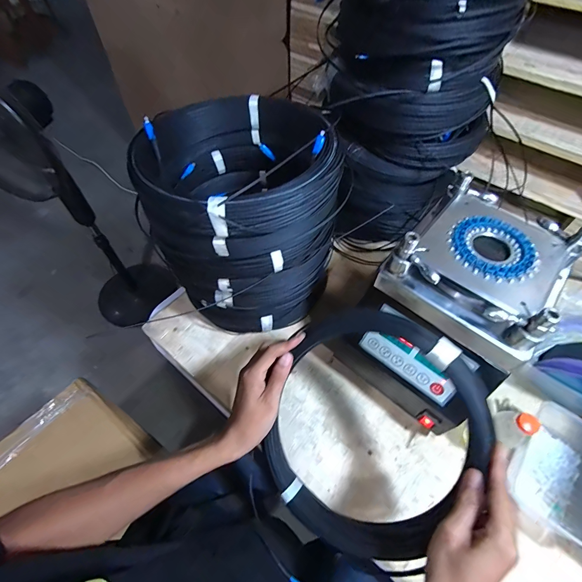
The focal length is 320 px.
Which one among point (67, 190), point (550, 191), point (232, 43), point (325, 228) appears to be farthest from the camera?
point (232, 43)

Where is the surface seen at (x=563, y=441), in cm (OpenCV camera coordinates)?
(46.9, 26.0, 55.0)

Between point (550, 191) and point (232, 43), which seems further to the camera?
point (232, 43)

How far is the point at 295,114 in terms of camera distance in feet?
2.016

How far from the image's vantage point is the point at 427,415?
0.514m

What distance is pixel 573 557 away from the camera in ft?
1.549

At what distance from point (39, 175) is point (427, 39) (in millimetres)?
1041

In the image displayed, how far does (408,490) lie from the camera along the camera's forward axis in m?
0.516

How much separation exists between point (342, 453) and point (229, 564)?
23.3 cm

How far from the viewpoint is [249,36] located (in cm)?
111.8

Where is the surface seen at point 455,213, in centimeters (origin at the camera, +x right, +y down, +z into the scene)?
(26.2, -12.4, 51.0)

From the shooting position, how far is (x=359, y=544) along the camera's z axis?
1.286 ft

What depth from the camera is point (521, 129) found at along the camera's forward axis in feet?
2.516

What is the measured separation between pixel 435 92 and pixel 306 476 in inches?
27.53

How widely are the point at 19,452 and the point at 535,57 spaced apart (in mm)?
1388

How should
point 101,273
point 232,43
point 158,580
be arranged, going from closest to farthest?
point 158,580 < point 232,43 < point 101,273

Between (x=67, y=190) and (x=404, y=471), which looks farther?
(x=67, y=190)

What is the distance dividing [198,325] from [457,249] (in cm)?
49.6

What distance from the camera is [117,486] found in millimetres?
361

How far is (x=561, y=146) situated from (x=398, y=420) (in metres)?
0.708

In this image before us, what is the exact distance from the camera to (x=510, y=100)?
0.784m

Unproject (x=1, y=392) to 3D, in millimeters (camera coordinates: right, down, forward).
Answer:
(-1293, 454, 1425)

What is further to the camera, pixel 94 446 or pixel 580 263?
pixel 580 263
